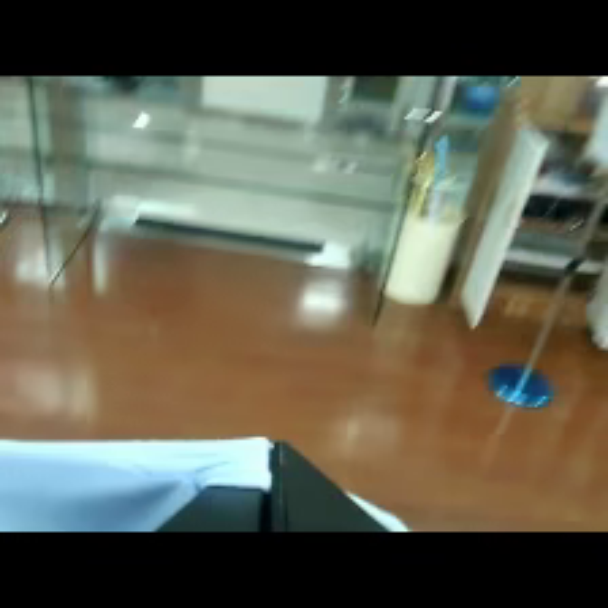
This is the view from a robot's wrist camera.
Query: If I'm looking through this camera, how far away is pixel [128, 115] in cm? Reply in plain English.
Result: 137 centimeters or so.
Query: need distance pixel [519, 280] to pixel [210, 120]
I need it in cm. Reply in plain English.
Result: roughly 75 centimeters
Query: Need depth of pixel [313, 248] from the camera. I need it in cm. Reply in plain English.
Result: Looks like 148 centimeters.
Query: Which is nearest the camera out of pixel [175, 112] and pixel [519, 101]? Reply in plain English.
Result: Looks like pixel [519, 101].
